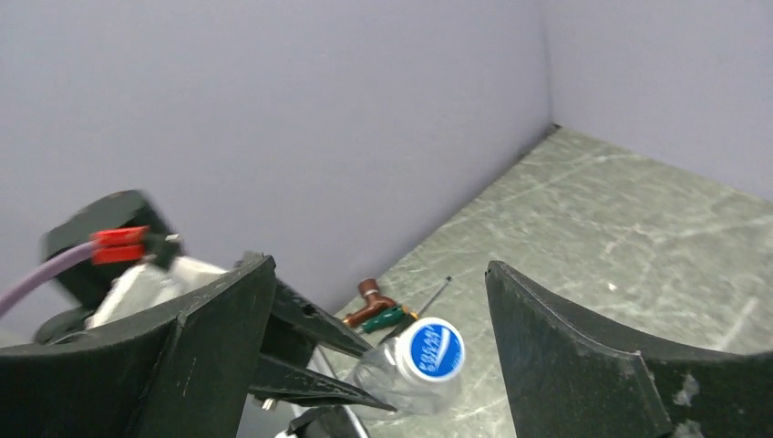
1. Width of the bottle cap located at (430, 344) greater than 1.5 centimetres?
yep
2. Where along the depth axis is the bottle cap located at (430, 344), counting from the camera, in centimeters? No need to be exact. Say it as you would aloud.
nineteen centimetres
